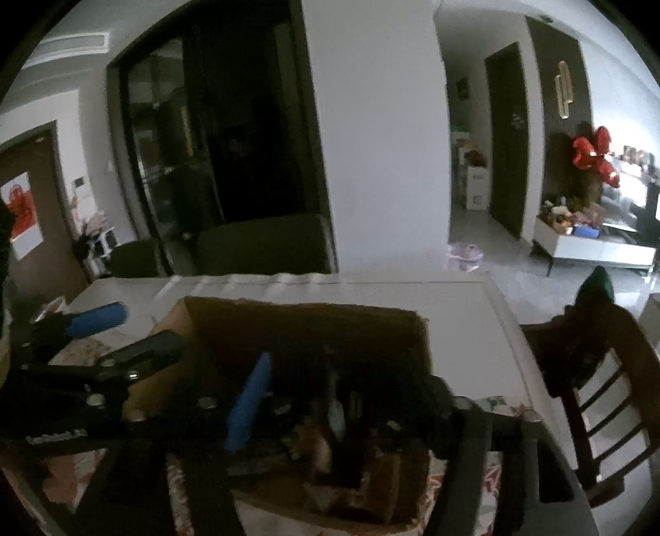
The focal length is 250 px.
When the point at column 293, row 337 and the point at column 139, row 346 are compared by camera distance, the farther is the point at column 293, row 337.
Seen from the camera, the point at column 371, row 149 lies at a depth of 103.1 cm.
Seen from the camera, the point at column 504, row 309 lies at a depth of 35.9 cm.
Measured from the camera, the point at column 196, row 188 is 138.3 cm away.
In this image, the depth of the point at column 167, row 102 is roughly 104.7 cm.
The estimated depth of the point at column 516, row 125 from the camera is 168.3 cm.
